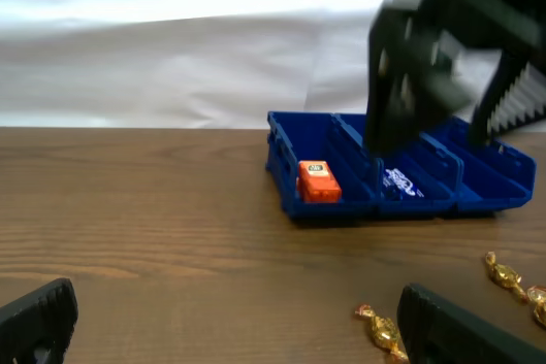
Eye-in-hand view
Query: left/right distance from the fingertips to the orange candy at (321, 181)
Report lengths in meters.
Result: 0.090 right
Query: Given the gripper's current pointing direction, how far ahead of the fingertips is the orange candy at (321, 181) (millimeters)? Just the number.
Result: 292
